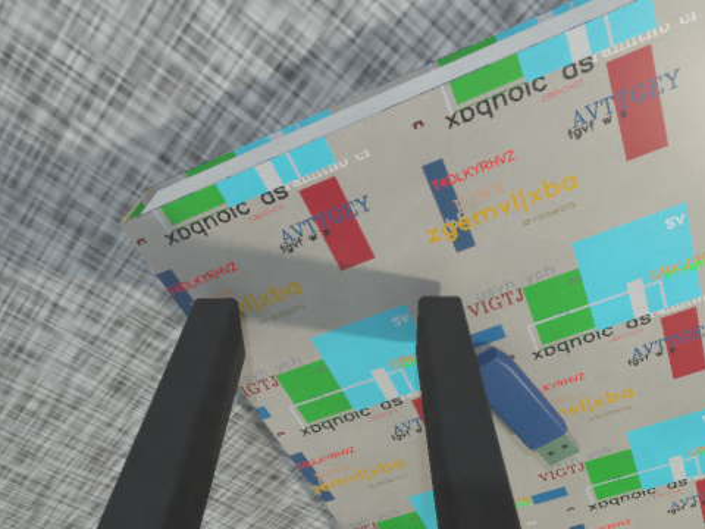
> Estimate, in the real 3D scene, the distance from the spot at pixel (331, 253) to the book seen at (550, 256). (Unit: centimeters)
approx 6.2 cm
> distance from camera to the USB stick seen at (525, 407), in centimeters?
The depth is 18.1 cm.
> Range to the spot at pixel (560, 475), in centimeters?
About 20.8 cm from the camera.
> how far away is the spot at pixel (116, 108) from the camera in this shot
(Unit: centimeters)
16.9 cm or so.
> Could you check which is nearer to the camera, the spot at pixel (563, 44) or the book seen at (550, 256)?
The spot at pixel (563, 44) is nearer the lens.
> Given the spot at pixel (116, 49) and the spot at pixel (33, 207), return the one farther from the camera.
the spot at pixel (33, 207)
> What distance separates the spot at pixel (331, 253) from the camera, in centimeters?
The depth is 16.2 cm.
